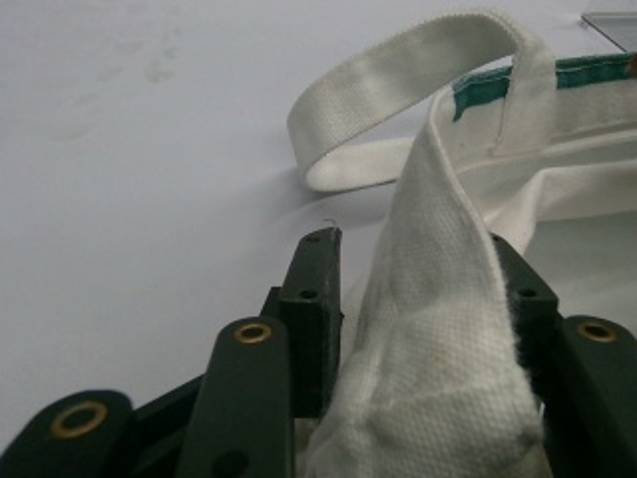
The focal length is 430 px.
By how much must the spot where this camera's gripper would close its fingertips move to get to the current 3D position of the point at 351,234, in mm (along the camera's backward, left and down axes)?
(-60, 6, -10)

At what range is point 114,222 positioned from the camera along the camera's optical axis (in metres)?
0.17

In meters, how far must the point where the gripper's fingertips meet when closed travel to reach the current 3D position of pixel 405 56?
0.07

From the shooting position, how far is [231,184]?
7.24 inches

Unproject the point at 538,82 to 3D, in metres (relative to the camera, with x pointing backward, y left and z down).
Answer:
(-0.125, -0.067, -0.047)

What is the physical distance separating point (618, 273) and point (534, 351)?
126mm

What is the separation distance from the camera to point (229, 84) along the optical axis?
0.749 ft

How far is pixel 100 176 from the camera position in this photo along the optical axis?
0.591 ft

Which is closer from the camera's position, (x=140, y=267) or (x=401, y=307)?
(x=401, y=307)

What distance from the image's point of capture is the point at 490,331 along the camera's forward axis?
60 mm

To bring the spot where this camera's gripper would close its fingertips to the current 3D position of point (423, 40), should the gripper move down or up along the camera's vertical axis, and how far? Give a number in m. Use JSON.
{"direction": "up", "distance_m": 0.067}

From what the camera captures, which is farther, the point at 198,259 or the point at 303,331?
the point at 198,259

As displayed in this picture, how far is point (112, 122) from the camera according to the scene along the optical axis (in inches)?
7.93

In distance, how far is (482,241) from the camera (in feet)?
0.22

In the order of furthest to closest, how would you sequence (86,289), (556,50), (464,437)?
(556,50), (86,289), (464,437)

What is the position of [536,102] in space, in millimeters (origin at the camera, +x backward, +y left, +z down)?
(-130, -68, -43)

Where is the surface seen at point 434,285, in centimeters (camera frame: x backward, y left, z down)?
(-7.0, -1.9, 0.8)

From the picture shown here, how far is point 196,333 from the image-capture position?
141 millimetres

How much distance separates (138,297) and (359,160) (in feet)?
0.34

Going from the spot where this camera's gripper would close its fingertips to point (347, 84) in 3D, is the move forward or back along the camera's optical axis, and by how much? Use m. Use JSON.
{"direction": "forward", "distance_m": 0.026}

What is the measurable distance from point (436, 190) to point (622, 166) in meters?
0.12

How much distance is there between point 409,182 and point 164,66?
0.20 meters

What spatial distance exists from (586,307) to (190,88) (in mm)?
205

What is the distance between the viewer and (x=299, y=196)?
0.18 metres

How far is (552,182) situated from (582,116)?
0.115 ft

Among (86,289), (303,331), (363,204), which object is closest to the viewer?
(303,331)

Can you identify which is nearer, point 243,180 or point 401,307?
point 401,307
